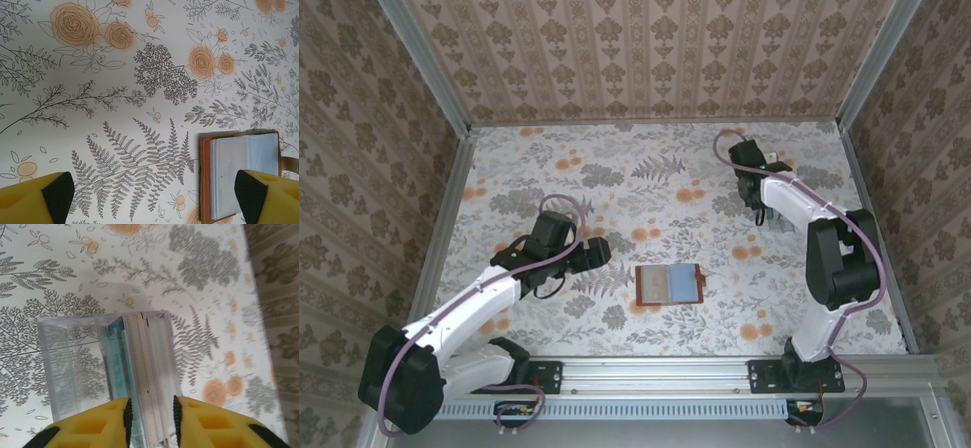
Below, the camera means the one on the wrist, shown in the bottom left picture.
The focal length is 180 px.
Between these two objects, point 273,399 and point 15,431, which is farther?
point 273,399

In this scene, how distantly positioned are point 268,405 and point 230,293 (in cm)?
18.8

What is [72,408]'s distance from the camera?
0.160 m

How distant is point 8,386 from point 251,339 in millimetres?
304

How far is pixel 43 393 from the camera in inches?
5.94

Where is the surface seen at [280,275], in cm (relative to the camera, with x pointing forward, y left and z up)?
(30.5, -22.0, 10.2)

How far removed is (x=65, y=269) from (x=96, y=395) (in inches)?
4.76

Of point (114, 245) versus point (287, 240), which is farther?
point (287, 240)

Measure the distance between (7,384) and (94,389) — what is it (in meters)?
0.067

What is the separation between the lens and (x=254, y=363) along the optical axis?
0.919 ft

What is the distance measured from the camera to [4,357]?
0.141 meters

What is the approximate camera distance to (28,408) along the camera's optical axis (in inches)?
5.72

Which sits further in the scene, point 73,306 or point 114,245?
point 114,245

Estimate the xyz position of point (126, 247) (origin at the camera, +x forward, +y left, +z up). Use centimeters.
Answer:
(19.8, 2.7, 9.7)

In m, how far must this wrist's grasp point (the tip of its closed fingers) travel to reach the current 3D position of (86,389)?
0.096

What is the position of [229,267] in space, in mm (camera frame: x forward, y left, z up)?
(274, -119, 103)

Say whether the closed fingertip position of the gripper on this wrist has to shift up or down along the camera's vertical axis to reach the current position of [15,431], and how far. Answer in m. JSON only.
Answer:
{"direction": "down", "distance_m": 0.039}

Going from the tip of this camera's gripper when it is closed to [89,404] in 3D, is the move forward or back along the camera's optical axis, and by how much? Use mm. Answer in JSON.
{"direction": "forward", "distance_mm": 73}

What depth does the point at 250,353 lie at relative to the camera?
27.7 cm

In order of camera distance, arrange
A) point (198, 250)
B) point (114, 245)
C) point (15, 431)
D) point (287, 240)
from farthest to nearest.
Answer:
point (287, 240), point (198, 250), point (114, 245), point (15, 431)

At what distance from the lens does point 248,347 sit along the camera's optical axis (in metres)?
0.277

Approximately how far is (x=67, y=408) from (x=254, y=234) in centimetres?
40.4

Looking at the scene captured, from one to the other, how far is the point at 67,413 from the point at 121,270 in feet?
0.486

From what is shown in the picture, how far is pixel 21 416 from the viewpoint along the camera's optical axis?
0.468 feet

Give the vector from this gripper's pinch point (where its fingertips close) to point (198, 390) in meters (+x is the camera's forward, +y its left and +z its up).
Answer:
(0.132, -0.058, -0.032)

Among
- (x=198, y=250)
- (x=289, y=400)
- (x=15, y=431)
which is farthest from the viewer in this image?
(x=289, y=400)

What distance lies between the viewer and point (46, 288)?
0.159m
